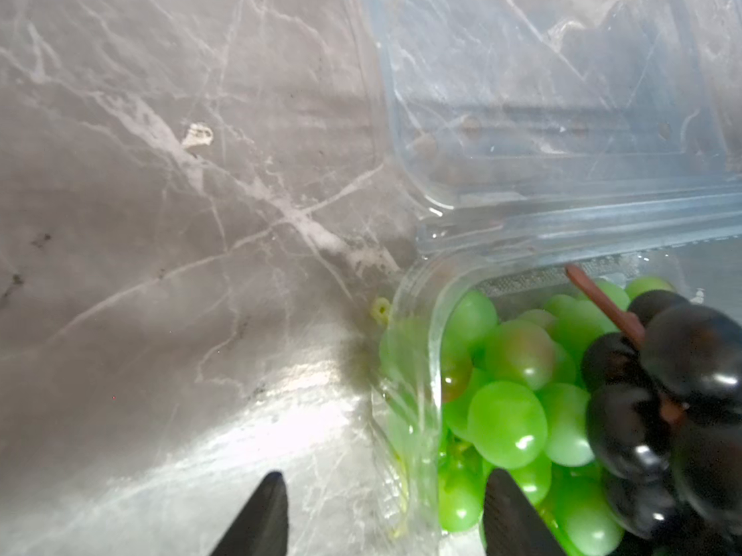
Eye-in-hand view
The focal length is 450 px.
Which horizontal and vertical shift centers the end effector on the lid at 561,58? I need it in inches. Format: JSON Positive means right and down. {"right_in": 3, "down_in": -3}
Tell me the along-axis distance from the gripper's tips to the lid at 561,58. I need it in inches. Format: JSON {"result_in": 5}
